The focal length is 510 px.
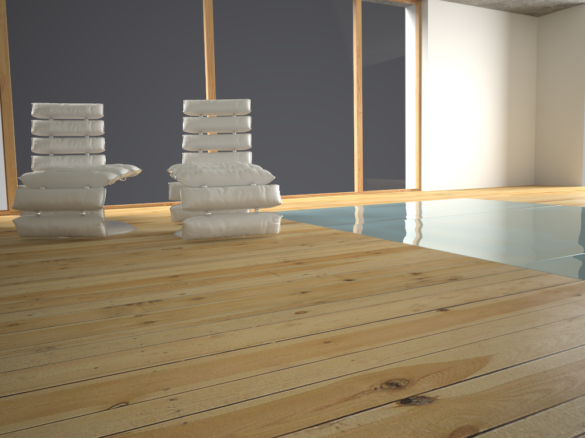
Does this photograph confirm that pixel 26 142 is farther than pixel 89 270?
Yes

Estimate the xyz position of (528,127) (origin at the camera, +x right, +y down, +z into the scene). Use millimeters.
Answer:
(3462, -1124, 7438)

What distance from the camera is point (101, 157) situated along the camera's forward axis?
430 cm

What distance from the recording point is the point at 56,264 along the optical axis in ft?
7.31

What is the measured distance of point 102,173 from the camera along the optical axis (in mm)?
3025

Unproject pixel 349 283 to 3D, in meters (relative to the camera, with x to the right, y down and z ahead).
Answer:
(0.20, 0.28, 1.79)

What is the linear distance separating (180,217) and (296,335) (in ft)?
8.01

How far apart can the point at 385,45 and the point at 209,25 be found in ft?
7.51

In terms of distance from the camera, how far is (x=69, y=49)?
466cm

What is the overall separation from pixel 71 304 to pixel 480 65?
21.7 ft

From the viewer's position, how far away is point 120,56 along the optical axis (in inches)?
192

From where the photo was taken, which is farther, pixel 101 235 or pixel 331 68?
pixel 331 68

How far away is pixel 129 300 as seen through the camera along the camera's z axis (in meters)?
1.62

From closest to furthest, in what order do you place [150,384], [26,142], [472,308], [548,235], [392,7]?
[150,384], [472,308], [548,235], [26,142], [392,7]

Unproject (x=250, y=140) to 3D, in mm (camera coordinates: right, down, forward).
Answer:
(-350, -533, 4222)

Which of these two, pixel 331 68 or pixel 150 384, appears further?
pixel 331 68

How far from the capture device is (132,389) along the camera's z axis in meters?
0.99

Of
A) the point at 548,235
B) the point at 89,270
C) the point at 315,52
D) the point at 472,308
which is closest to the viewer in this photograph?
the point at 472,308

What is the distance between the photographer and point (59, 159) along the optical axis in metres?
4.18

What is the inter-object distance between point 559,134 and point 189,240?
6.32m

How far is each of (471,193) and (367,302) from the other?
4.99 metres

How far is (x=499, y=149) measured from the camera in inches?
283

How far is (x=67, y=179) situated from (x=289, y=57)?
3.36m
